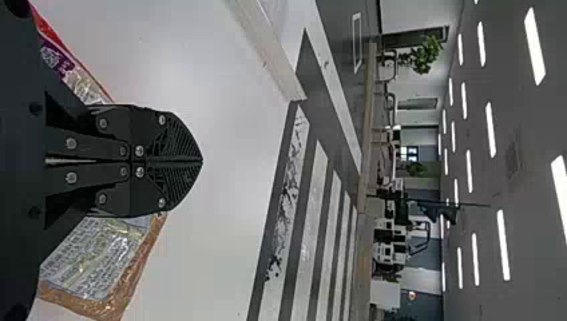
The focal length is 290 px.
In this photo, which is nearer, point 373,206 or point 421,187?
point 373,206

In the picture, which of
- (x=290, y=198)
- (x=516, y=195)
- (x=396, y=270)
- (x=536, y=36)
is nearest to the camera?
(x=290, y=198)

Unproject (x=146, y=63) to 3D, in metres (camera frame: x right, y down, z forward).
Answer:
(-0.155, -0.105, 0.315)

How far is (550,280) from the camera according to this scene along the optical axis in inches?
141.30

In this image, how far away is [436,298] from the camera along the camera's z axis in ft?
40.033

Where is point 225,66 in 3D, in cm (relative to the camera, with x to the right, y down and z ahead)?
(-9.8, -14.5, 45.2)

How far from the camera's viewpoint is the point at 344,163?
4.983 metres

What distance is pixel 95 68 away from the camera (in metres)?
0.264

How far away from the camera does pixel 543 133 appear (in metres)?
3.856

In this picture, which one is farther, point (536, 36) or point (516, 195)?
point (516, 195)

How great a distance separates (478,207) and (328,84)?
5629 millimetres

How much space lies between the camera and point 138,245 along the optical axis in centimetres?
25.1

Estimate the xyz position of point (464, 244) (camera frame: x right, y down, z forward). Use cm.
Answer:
(518.5, 249.5, 846.4)

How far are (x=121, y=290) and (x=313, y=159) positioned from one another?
315.0 centimetres

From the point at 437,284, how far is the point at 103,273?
14.860m

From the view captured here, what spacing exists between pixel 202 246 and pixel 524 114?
5.621 meters

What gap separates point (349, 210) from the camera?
5.472 m

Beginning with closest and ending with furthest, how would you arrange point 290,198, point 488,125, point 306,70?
1. point 290,198
2. point 306,70
3. point 488,125

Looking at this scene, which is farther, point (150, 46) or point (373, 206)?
point (373, 206)

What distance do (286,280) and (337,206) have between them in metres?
2.049

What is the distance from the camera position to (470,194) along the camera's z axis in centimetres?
787.3

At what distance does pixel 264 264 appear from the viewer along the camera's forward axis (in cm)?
222.9

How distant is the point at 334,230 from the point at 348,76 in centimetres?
271.5
